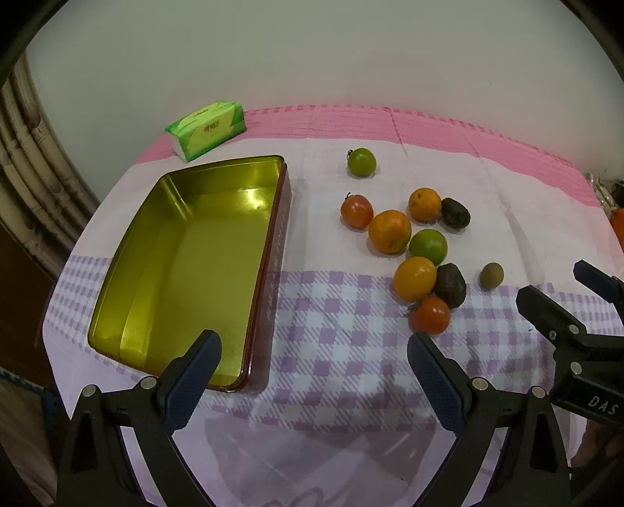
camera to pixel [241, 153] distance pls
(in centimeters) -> I'd estimate 34 centimeters.
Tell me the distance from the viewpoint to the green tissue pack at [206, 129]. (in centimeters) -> It's about 33 centimeters away.
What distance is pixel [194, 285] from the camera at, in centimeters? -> Looks like 22 centimeters.
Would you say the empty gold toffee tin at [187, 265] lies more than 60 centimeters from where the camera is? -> no
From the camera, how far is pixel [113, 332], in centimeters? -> Estimated at 18 centimeters.
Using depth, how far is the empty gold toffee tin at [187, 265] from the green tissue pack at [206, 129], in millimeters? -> Around 257 millimeters.
